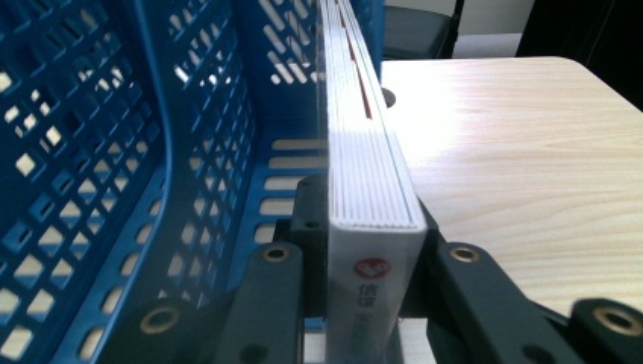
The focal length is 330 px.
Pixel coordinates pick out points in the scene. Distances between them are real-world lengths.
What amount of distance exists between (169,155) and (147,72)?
0.157 m

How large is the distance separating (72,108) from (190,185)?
0.325 feet

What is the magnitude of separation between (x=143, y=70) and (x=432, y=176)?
239 mm

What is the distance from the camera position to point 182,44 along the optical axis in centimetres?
14.3

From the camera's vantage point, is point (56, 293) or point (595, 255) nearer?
point (56, 293)

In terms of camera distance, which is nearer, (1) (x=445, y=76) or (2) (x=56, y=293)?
(2) (x=56, y=293)

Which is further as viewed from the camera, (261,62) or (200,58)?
(261,62)

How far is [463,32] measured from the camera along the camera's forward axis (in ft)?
5.416

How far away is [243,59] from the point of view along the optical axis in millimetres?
239

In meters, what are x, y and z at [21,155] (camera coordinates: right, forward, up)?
(-0.142, 0.155, 0.012)

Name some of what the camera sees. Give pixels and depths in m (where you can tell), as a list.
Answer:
- perforated blue dividers (93,173): 0.203 m
- thin white book (367,188)

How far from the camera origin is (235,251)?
0.698 feet

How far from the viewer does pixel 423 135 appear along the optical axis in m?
0.298

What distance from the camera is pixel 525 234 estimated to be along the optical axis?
0.220 metres

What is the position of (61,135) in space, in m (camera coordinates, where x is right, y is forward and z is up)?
(-0.141, 0.178, 0.025)

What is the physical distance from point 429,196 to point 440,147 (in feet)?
0.199

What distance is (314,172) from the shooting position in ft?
0.876

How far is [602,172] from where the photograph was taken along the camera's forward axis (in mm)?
259
